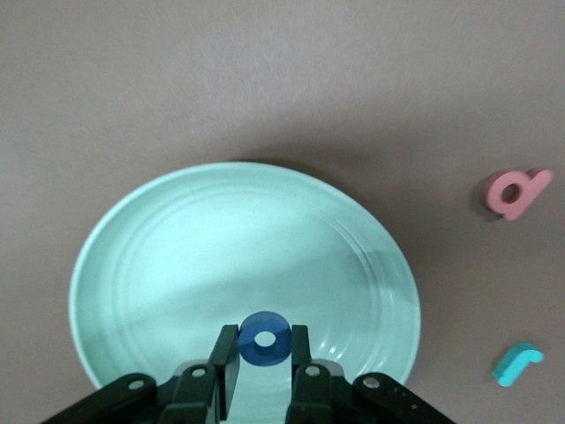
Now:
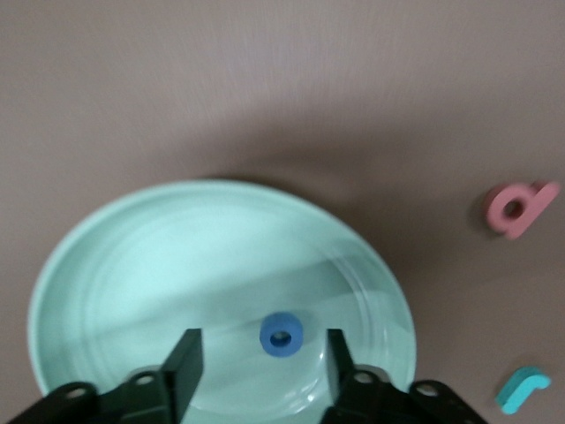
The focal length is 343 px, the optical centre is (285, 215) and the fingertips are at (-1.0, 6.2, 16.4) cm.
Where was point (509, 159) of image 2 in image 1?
[506, 147]
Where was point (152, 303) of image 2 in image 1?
[182, 288]
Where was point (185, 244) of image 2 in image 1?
[212, 224]
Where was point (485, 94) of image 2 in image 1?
[485, 88]
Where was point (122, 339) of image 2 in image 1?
[155, 326]
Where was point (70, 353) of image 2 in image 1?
[109, 339]
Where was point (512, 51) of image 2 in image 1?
[512, 48]
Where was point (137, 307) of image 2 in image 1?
[168, 293]
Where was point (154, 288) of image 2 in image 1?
[183, 272]
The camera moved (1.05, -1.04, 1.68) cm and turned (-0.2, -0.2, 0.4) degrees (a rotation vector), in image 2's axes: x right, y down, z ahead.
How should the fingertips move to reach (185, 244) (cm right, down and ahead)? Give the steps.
In image 1: (212, 224)
Lens distortion: small
With the camera's turn undone = (212, 224) rotated by (0.2, 0.2, -0.4) degrees = (213, 223)
Parallax in x = 213 - 185 = 28 px
Pixels from centre = 213 - 285 = -72 px
Depth = (focal length * move right - pixels from centre * move ahead) / parallax = (343 * 1.05 - (-72) * 1.68) / 28 = (360.15 - (-120.96)) / 28 = 481.11 / 28 = 17.2 cm
Right of the camera = (x - centre x) * depth / focal length = (185 - 285) * 17.2 / 343 = -5.0 cm
Down from the camera = (y - centre y) * depth / focal length = (244 - 215) * 17.2 / 343 = 1.5 cm
From the fingertips = (right, down, depth) - fingertips = (-5.0, 1.5, 17.2) - (-1.0, 6.2, 16.4) = (-4.0, -4.7, 0.8) cm
Between the fingers? no
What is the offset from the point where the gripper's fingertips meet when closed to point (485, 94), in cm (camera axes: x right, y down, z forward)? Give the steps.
In image 1: (485, 88)
Lens distortion: small
With the camera's turn undone = (485, 88) rotated by (0.2, 0.2, -0.4) degrees = (486, 85)
Parallax in y = 85 - 94 = -9 px, too small to triangulate
Estimated depth: about 16.0 cm
Right of the camera = (x - centre x) * depth / focal length = (485 - 285) * 16.0 / 343 = 9.3 cm
Down from the camera = (y - centre y) * depth / focal length = (94 - 215) * 16.0 / 343 = -5.6 cm
From the fingertips = (right, down, depth) - fingertips = (9.3, -5.6, 16.0) - (-1.0, 6.2, 16.4) = (10.3, -11.8, -0.4) cm
Between the fingers? no
